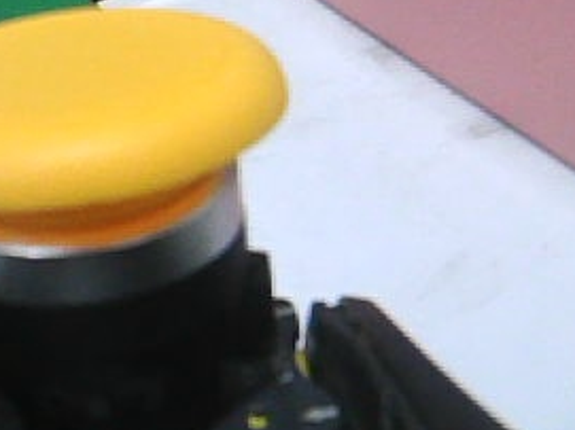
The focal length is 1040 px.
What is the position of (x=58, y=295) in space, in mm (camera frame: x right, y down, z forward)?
(-21, 7, 93)

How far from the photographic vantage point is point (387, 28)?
0.407m

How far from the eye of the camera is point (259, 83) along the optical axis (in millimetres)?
97

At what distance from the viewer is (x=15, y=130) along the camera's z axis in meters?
0.087

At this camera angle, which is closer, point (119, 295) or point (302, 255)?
point (119, 295)

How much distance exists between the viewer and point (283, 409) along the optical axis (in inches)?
4.23

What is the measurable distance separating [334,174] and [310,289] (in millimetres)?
53

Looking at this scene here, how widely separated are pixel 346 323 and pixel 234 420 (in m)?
0.015

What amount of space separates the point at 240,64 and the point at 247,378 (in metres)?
0.033

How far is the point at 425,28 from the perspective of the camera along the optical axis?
0.389m

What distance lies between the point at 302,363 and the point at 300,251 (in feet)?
0.728

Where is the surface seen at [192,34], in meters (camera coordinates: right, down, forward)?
(-0.009, -0.018, 0.103)

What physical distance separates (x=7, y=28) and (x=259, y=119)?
0.031 meters

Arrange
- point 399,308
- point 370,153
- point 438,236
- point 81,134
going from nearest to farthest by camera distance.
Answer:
point 81,134, point 399,308, point 438,236, point 370,153

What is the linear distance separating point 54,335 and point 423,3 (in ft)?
1.013

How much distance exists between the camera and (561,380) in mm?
309

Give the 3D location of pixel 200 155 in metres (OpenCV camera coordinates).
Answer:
(-0.008, -0.005, 0.091)

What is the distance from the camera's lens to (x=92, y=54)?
10.0 centimetres

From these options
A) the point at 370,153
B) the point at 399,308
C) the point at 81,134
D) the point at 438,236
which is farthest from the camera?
the point at 370,153

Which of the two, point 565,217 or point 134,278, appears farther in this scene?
point 565,217

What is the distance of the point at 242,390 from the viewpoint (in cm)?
10.8

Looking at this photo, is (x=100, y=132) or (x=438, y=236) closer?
(x=100, y=132)

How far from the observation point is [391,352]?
10.4 cm
